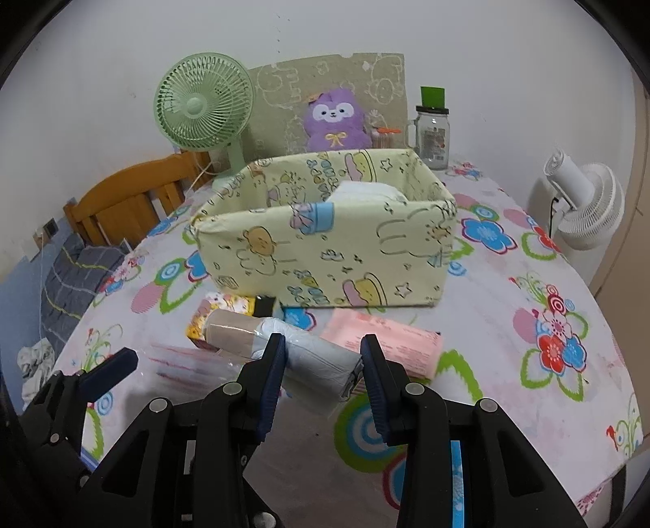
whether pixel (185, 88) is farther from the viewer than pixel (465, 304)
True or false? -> True.
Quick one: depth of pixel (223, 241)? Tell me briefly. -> Looks like 16.9cm.
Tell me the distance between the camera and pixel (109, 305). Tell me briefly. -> 26.3cm from the camera.
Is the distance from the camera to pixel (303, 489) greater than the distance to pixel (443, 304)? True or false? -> False.
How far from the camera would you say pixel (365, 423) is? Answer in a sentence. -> I'd estimate 13.9cm.
